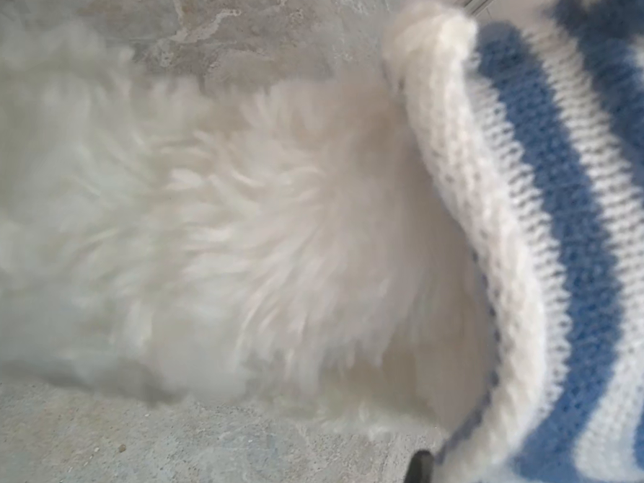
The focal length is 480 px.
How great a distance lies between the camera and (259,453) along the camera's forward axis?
350 mm

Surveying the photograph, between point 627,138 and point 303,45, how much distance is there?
0.513 m

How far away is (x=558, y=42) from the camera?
0.064 meters

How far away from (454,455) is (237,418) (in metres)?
0.293

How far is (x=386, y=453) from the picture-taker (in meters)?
0.403

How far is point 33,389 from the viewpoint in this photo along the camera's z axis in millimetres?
301

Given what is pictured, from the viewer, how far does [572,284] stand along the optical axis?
0.202 ft

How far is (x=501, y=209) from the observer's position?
6.0 centimetres

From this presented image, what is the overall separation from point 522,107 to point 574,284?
24 mm

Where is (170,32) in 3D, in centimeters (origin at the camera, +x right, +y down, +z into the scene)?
(-12.1, -16.6, 43.7)

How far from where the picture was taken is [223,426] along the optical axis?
0.345 metres

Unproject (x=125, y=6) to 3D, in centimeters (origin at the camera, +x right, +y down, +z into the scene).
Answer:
(-15.0, -17.7, 42.1)

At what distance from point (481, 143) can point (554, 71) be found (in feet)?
0.052

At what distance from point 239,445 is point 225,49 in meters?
0.312

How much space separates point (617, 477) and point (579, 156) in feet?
0.193

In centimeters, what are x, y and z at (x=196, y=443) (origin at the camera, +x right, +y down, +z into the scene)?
(-7.0, 11.3, 33.3)

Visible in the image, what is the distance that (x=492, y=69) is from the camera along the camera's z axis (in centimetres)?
6.5

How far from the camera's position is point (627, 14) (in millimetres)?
57
